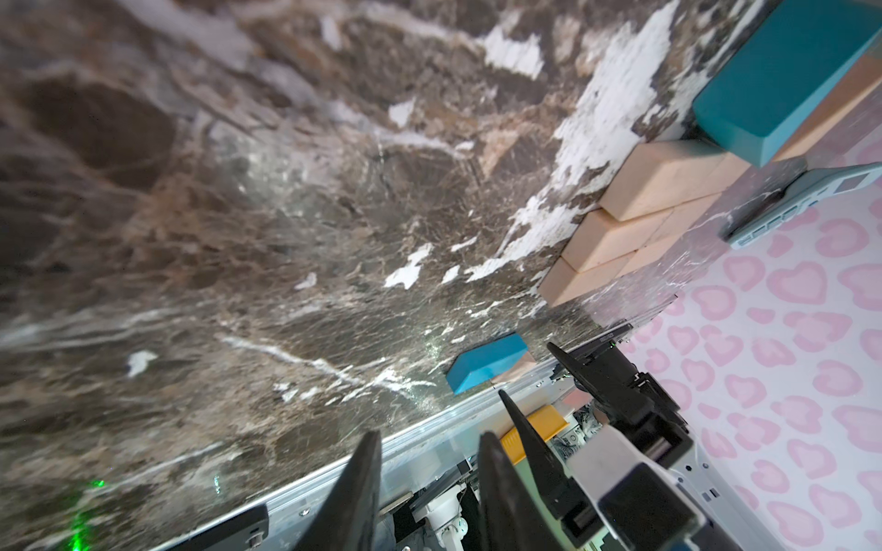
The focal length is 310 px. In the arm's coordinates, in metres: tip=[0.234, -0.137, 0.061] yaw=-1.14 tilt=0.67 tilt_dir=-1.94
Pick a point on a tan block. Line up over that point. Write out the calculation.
Tan block: at (604, 238)
Where the gripper would land: (368, 316)
Gap right in the picture ~ 0.118 m
Gap up in the picture ~ -0.006 m, ignoring height (the point only appears above the landing spot because of the viewpoint)
Picture right, in the arm's axes = (cos(yaw), sin(yaw)) = (cos(-1.14), sin(-1.14)) = (0.418, -0.909)
Picture up, in the arm's axes = (-sin(yaw), cos(yaw)) = (0.909, 0.418)
Move = gap right * picture right + gap up * picture up = 0.118 * (0.418, -0.909) + (-0.006) * (0.909, 0.418) = (0.044, -0.110) m
Target = tip + move = (0.234, -0.137) + (0.044, -0.110) = (0.278, -0.247) m
Distance to move = sqrt(0.044**2 + (-0.110)**2) = 0.118 m
Lined up already (within 0.02 m)? 0.118 >= 0.02, so no
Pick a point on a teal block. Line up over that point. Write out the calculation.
Teal block: at (488, 360)
Where the gripper would land: (368, 316)
Gap right in the picture ~ 0.066 m
Gap up in the picture ~ -0.098 m
Picture right, in the arm's axes = (cos(yaw), sin(yaw)) = (cos(-1.14), sin(-1.14)) = (0.418, -0.909)
Picture up, in the arm's axes = (-sin(yaw), cos(yaw)) = (0.909, 0.418)
Move = gap right * picture right + gap up * picture up = 0.066 * (0.418, -0.909) + (-0.098) * (0.909, 0.418) = (-0.061, -0.101) m
Target = tip + move = (0.234, -0.137) + (-0.061, -0.101) = (0.173, -0.238) m
Distance to move = sqrt((-0.061)**2 + (-0.101)**2) = 0.118 m
Lined up already (within 0.02 m)? 0.118 >= 0.02, so no
